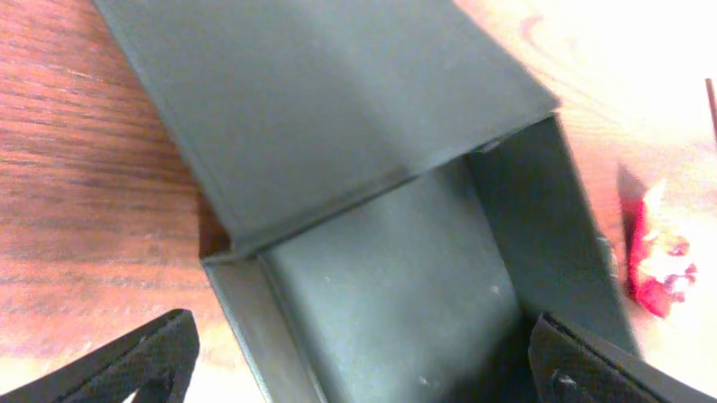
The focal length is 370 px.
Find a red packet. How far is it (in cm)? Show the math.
Position in the image: (663, 269)
Opposite edges: (642, 199), (671, 304)
Size in pixels = sqrt((671 - 642)^2 + (304 - 199)^2) = 109 px
True size ≈ 11.3 cm
Depth = focal length * true size / size in pixels = 370 * 11.3 / 109 = 38.4 cm
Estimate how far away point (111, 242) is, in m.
0.154
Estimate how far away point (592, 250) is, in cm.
22.0
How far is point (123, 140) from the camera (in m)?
0.161
